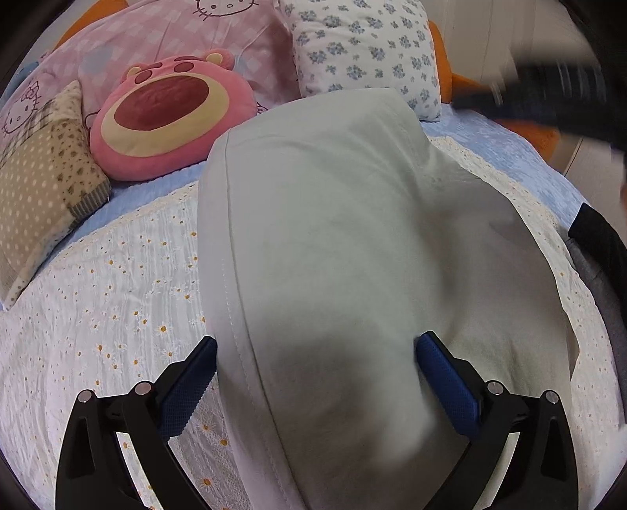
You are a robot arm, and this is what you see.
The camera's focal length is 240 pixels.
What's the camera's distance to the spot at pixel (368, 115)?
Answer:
Close to 15.4 cm.
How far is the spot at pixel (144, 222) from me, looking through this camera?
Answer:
Somewhere near 27.2 cm.
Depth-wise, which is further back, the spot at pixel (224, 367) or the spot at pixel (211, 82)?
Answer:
That would be the spot at pixel (211, 82).
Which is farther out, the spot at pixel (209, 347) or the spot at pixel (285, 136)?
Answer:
It's the spot at pixel (285, 136).
